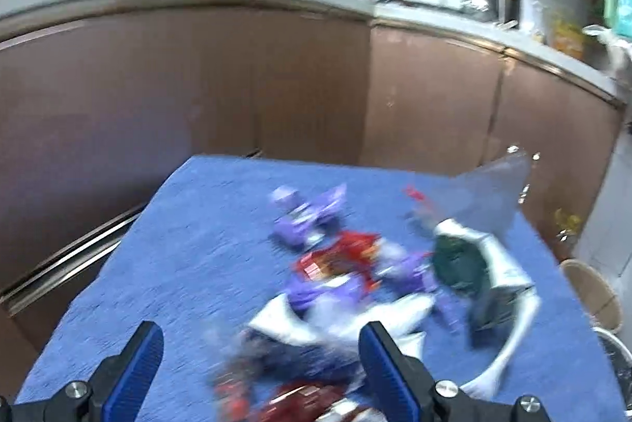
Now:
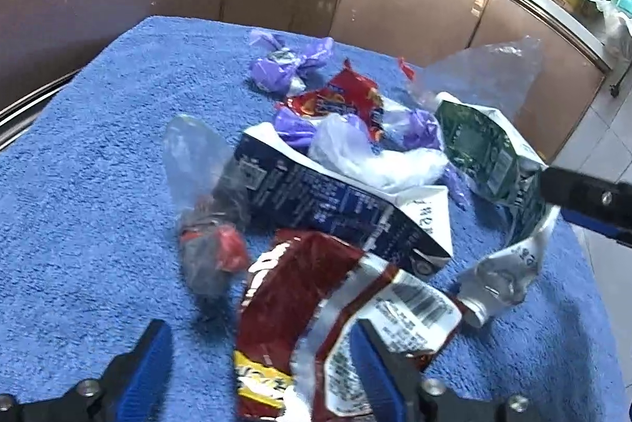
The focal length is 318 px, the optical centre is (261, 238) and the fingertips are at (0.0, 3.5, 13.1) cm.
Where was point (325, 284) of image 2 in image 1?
out of view
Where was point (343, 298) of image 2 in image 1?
out of view
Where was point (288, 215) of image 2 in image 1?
[291, 370]
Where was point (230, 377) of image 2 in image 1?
out of view
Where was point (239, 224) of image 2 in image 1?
[256, 377]
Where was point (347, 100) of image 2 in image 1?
[349, 257]
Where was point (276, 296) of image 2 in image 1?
out of view
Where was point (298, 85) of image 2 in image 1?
[315, 237]
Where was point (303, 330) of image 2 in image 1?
out of view
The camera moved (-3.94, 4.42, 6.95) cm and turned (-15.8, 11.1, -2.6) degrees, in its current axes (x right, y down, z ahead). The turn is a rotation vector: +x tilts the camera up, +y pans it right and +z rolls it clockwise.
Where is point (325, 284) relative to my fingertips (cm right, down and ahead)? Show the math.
Same point in image 1: out of view, so can't triangulate
Estimated depth ≈ 13.1 cm
Right of the camera = (x - centre x) · depth / focal length = (325 - 261) · 13.1 / 318 = 2.6 cm
Down from the camera = (y - centre y) · depth / focal length = (284 - 238) · 13.1 / 318 = 1.9 cm
Offset = (right, down, depth) - fingertips = (2.6, 1.9, 13.1) - (0.0, 3.5, 13.1) = (2.6, -1.6, 0.0) cm
If I closed now, would that point be between the fingertips? maybe
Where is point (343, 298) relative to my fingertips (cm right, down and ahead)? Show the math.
Same point in image 1: out of view, so can't triangulate
Estimated depth ≈ 13.1 cm
Right of the camera = (x - centre x) · depth / focal length = (343 - 261) · 13.1 / 318 = 3.4 cm
Down from the camera = (y - centre y) · depth / focal length = (298 - 238) · 13.1 / 318 = 2.5 cm
Offset = (right, down, depth) - fingertips = (3.4, 2.5, 13.1) - (0.0, 3.5, 13.1) = (3.4, -1.0, 0.0) cm
If I closed now, would that point be between the fingertips? maybe
